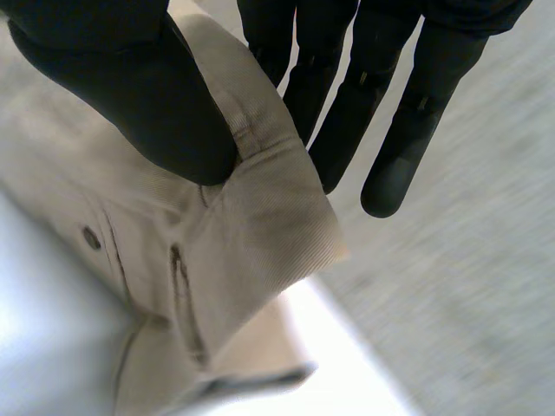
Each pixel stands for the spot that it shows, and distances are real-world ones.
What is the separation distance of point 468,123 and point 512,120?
0.06 m

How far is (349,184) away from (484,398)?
0.41 m

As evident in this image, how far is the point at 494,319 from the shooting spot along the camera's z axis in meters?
0.54

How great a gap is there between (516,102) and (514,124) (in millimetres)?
33

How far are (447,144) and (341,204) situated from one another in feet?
0.66

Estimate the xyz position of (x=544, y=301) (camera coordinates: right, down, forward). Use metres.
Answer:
(0.410, 0.146, 0.515)

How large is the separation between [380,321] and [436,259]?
147 mm

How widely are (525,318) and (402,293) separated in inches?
7.13

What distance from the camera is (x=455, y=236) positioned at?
557 millimetres

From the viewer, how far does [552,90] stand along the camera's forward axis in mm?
504

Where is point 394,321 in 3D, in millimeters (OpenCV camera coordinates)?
(209, 203, 594)

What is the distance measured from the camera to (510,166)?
0.53 metres

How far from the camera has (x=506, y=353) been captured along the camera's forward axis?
534 mm

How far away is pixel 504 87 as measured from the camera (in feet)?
1.73

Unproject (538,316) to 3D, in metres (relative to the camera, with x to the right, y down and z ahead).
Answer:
(0.405, 0.171, 0.517)

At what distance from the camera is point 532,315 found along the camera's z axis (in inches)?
20.50

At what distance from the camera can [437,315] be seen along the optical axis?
568 mm

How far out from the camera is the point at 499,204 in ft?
1.75
